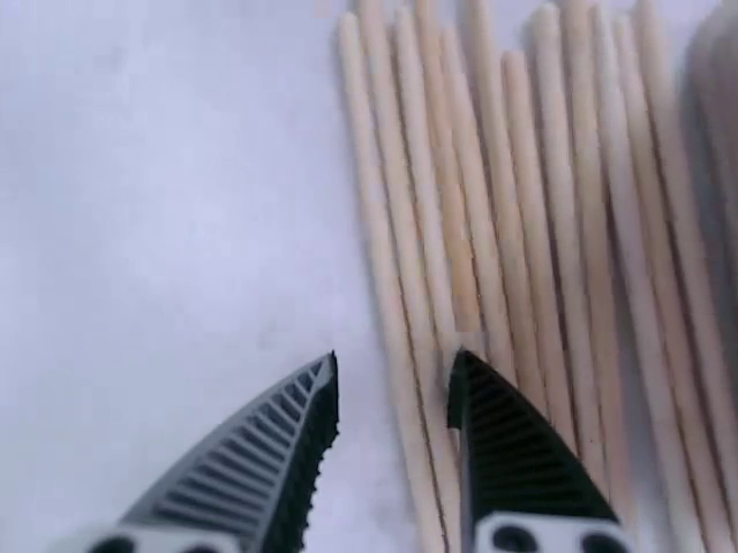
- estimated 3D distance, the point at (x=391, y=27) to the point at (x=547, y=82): 4 centimetres
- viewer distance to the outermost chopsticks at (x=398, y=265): 14 centimetres
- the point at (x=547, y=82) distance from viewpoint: 13 centimetres
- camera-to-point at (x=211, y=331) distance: 14 centimetres
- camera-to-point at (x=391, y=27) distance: 13 centimetres
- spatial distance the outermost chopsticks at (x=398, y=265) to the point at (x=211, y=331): 5 centimetres
